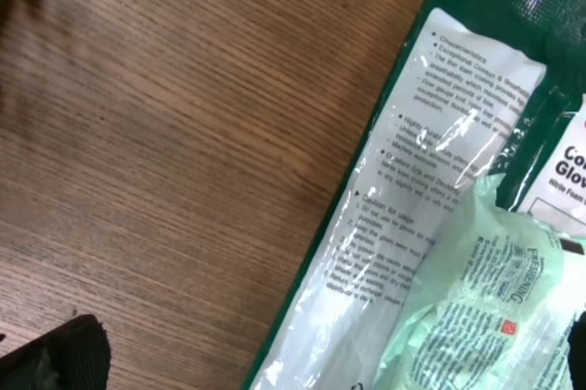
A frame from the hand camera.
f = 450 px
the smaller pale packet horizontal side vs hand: right
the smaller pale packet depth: 0.150 meters
